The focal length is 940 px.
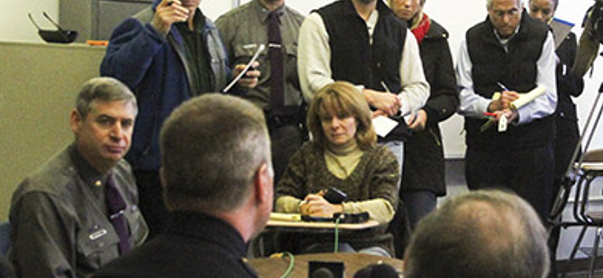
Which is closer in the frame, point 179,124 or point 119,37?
point 179,124

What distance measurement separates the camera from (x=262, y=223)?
1757 millimetres

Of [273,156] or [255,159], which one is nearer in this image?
[255,159]

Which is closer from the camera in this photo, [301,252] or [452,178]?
[301,252]

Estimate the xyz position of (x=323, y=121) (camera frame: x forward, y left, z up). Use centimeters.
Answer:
(377, -9, 7)

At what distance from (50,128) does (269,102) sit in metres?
0.96

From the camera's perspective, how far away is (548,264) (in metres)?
1.35

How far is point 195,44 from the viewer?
3.94m

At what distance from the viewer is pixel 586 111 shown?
21.1ft

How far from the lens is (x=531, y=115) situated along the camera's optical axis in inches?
186

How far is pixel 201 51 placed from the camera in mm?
3938

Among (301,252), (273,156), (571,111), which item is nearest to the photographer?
(301,252)

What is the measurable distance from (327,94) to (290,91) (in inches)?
20.3

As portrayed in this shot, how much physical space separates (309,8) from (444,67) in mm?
918

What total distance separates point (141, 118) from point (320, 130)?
720 millimetres

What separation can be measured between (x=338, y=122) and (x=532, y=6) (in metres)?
2.34

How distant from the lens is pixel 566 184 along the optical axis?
4.44m

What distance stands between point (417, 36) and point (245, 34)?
0.99 metres

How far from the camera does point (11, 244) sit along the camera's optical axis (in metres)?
2.47

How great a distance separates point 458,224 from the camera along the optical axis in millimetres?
1273

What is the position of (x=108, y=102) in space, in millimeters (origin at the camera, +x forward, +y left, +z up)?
(2787, 567, 106)

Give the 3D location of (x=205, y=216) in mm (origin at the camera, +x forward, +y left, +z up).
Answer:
(1617, 164, -134)

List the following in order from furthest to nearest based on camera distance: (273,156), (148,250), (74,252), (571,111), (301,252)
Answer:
(571,111) → (273,156) → (301,252) → (74,252) → (148,250)
